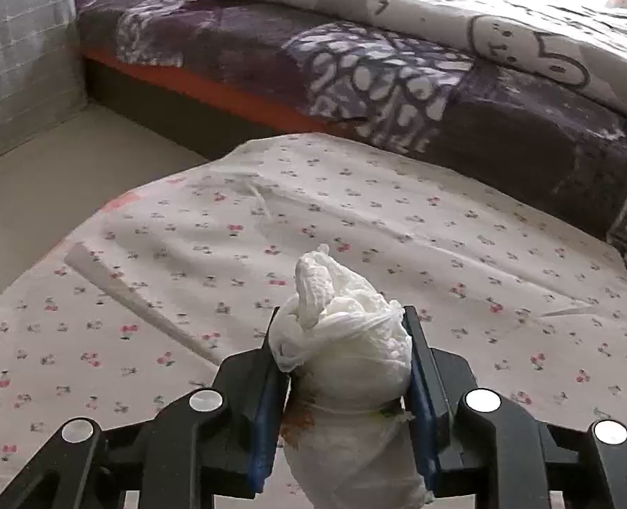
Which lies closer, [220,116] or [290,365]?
[290,365]

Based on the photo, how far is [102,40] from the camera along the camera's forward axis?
981 millimetres

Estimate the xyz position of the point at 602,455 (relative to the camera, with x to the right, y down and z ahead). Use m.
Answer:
(0.049, 0.037, 0.056)

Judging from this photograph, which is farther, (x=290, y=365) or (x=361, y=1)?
(x=361, y=1)

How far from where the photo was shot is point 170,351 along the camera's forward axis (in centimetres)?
32.9

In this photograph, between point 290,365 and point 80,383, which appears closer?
point 290,365

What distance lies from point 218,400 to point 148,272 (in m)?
0.331

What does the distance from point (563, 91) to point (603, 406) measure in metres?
0.470

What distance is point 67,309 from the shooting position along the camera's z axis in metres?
0.346

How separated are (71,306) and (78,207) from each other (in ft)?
2.081

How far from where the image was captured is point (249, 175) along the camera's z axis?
0.495m

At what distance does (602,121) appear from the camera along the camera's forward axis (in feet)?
1.567

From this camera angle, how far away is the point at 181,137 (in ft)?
3.366

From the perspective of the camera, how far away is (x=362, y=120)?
2.022 feet

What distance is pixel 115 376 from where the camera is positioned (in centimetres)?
30.7

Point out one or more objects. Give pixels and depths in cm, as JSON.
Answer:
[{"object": "floral cloth", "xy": [417, 235], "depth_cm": 42.4}, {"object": "purple quilt", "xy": [417, 54], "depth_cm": 60.4}, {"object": "crumpled white tissue wad", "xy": [347, 318], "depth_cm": 9.3}]

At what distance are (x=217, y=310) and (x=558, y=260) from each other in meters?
0.347

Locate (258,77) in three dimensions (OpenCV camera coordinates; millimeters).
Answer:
(-100, -306, 700)
